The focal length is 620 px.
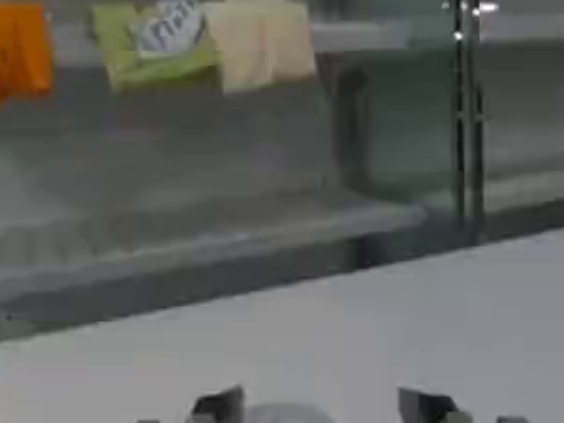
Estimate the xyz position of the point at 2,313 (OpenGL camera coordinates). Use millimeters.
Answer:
(-607, -222, -1335)

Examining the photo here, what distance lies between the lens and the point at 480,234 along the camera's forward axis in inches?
48.52

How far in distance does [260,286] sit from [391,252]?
1.095 ft

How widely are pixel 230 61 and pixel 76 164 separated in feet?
1.601

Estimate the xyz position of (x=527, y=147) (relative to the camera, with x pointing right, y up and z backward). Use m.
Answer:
(0.725, 0.186, -1.842)

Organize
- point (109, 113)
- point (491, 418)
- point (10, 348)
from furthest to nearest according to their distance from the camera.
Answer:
point (109, 113)
point (10, 348)
point (491, 418)

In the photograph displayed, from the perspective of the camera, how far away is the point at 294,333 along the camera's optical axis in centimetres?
48.9

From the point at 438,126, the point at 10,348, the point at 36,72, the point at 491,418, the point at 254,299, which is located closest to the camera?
the point at 491,418

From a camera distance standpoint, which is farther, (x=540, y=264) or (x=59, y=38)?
(x=59, y=38)

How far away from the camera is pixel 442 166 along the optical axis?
1246 mm

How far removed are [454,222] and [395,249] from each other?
0.263 meters

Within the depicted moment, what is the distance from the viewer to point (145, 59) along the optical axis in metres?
1.050

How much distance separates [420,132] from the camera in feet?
4.286

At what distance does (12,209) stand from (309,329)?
3.446 ft

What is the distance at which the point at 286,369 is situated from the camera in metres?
0.421

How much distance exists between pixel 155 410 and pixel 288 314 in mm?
178

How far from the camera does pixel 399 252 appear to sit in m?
1.465

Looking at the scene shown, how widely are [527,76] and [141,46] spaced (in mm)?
1214

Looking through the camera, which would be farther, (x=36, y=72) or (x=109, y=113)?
(x=109, y=113)

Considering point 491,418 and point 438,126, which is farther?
point 438,126

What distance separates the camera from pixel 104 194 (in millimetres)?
1413

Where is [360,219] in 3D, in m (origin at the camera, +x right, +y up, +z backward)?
(0.157, -0.017, -1.254)

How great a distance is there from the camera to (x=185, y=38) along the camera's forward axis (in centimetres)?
107.7
